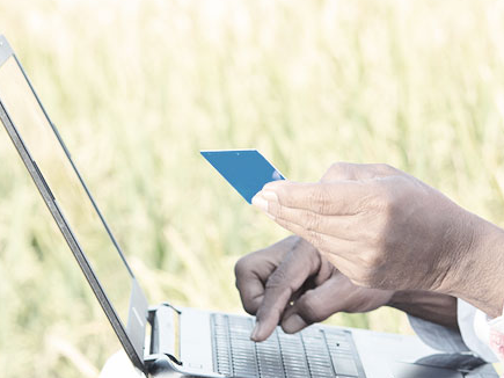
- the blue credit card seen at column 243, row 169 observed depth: 957 mm.
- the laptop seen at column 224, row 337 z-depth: 1106 mm.
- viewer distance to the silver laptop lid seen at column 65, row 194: 1082 mm.
